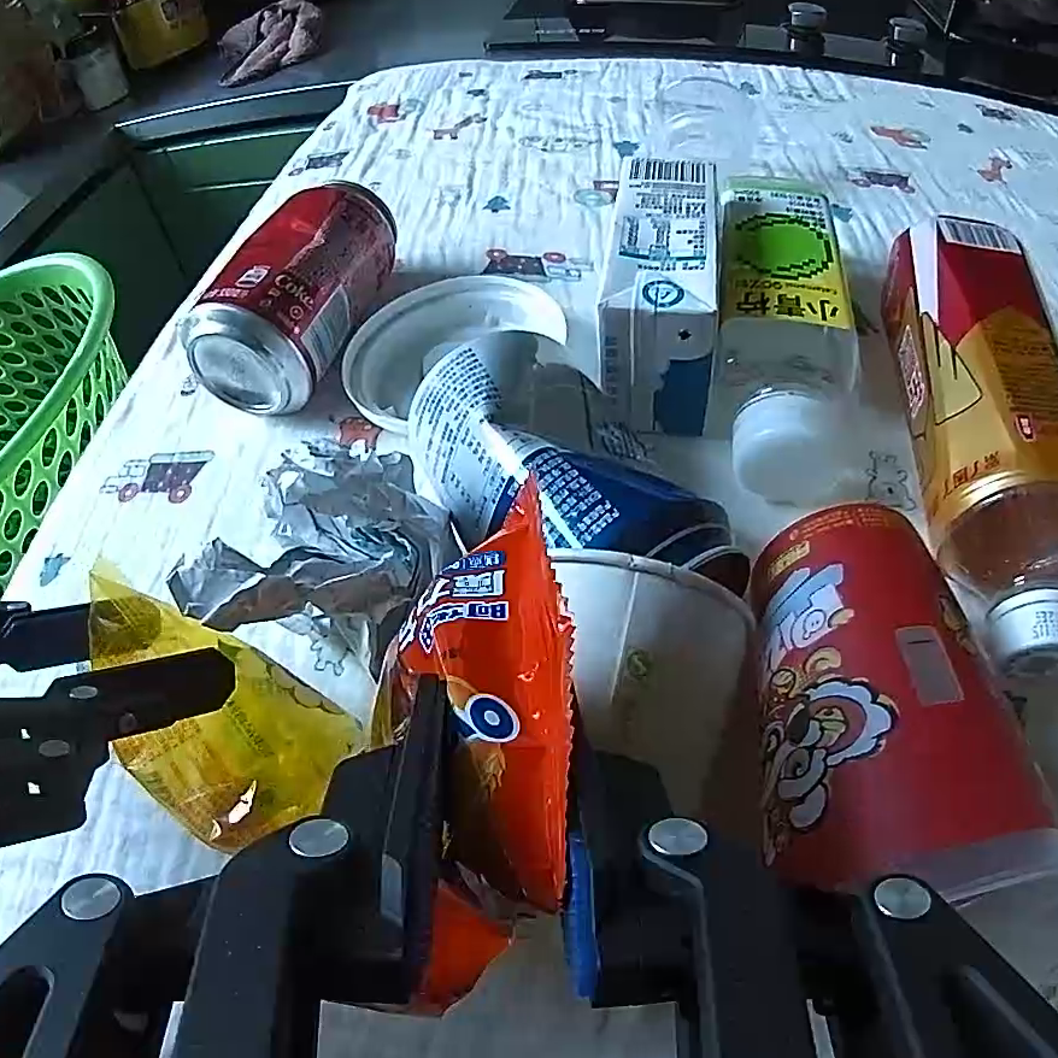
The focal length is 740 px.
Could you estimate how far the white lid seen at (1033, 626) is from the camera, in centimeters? 16.6 centimeters.
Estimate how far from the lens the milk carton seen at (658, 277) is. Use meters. 0.241 meters.
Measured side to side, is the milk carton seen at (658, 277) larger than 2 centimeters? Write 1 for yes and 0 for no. 1
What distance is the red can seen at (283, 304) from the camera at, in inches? 11.1 inches.
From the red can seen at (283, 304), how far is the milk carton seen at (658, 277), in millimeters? 146 millimeters.
